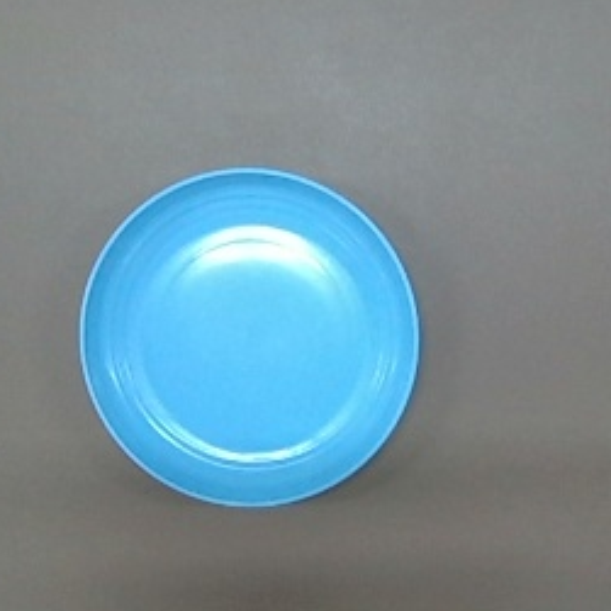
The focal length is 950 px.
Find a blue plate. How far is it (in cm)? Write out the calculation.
Pixel: (249, 337)
Opposite edges: (81, 338), (419, 338)
Span in the image = 419 − 81 = 338 px
Real span ≈ 19.7 cm
Distance from the camera = focal length × real span / span in the image = 950 × 19.7 / 338 = 55.4 cm
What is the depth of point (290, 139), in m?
0.557
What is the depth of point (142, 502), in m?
0.588
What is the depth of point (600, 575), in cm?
59.1
